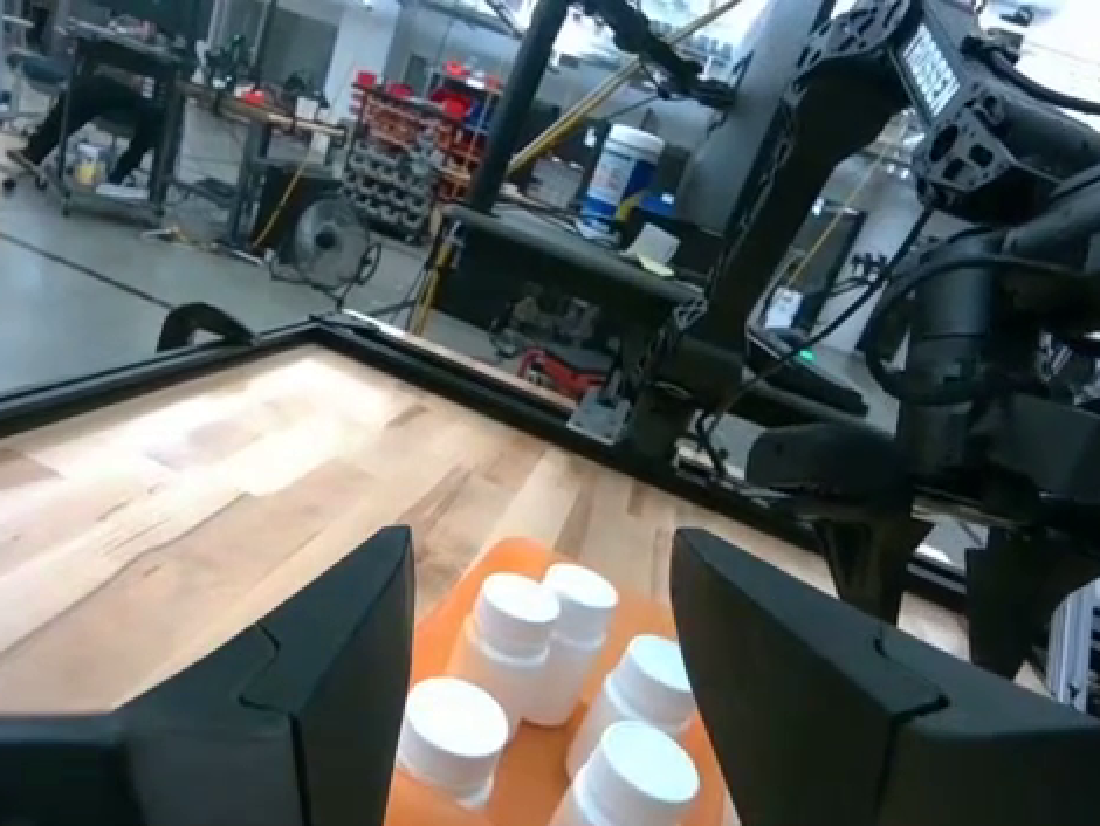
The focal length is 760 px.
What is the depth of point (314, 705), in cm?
6.2
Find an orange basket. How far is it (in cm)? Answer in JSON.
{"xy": [513, 799], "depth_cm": 32.0}
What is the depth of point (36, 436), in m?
0.464
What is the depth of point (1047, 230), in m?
0.302
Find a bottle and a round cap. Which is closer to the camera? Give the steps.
Bottle: pixel (581, 588), depth ≈ 35.5 cm
Round cap: pixel (452, 738), depth ≈ 23.9 cm
Compare the depths: 23.9 < 35.5
Closer: round cap
